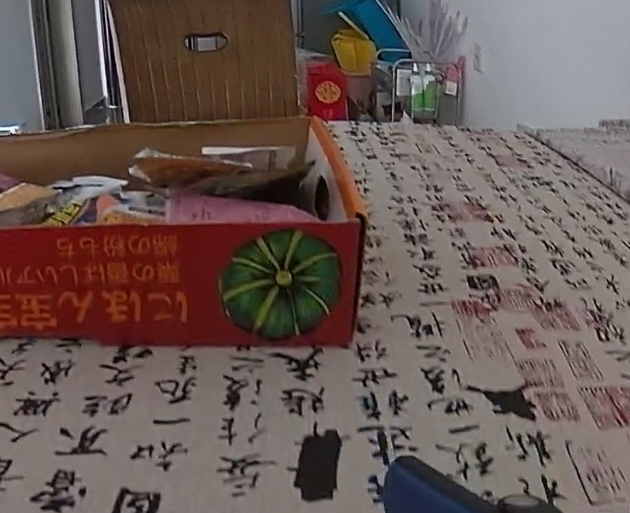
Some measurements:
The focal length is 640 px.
Depth to the spot at pixel (x=259, y=46), please. Report lengths in mm. Return JSON.
Answer: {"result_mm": 1347}
Checking: how far is the spot at pixel (x=178, y=163) from my camera right now? Report lengths in mm. Return JSON.
Answer: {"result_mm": 347}
Camera-wise, the spot at pixel (x=347, y=173) or the spot at pixel (x=171, y=358), which is closer? Return JSON.
Answer: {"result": "spot at pixel (x=171, y=358)"}
Is the spot at pixel (x=247, y=456) out past 600 mm from the camera? Return JSON.
Answer: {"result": false}
Estimate the distance that separates the spot at pixel (x=171, y=358) and the spot at pixel (x=178, y=163). Report lengths in mm. Return JSON.
Answer: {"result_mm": 109}
